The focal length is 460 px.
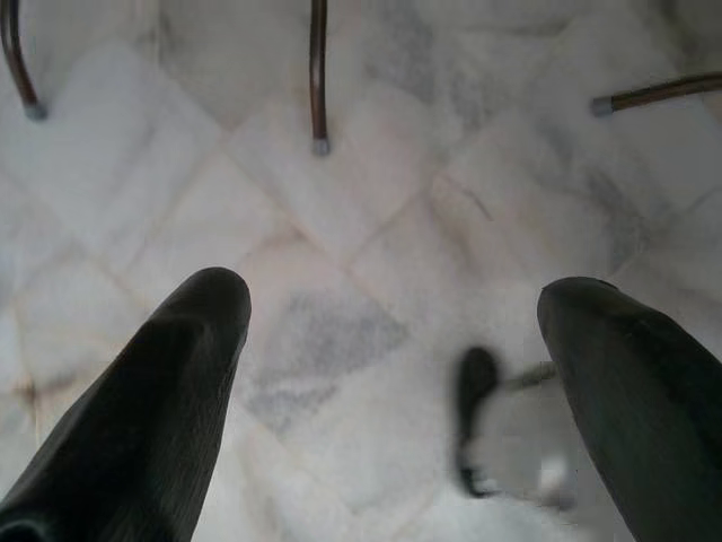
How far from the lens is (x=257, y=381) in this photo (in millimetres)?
659

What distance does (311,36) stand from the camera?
58.4cm

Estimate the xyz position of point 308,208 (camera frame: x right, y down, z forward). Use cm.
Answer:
(-8.0, -9.0, 67.1)

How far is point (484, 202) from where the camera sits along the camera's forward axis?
654 millimetres

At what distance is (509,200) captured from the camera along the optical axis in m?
0.652

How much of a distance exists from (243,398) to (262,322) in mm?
111

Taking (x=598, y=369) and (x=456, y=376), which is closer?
(x=598, y=369)

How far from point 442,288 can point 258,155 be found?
1.089ft

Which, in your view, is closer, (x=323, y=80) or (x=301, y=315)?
(x=323, y=80)

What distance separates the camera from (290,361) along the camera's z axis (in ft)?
2.158

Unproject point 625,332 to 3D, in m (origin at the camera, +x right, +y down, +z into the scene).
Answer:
(0.042, 0.010, 0.074)

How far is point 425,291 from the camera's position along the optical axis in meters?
0.650

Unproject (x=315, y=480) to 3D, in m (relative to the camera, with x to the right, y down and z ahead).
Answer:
(-0.068, 0.294, 0.644)

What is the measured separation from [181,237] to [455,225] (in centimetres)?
40.2

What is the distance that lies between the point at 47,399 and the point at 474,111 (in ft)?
2.486

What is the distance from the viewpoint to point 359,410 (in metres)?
0.646

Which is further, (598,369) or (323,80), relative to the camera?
(323,80)

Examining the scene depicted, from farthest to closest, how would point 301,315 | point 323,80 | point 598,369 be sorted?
point 301,315
point 323,80
point 598,369

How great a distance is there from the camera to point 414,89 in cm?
67.3

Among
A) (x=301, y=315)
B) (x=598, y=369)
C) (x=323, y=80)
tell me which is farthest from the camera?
(x=301, y=315)

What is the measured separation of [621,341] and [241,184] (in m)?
0.661

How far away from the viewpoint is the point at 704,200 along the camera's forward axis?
2.099 ft

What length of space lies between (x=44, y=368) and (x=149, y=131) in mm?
389
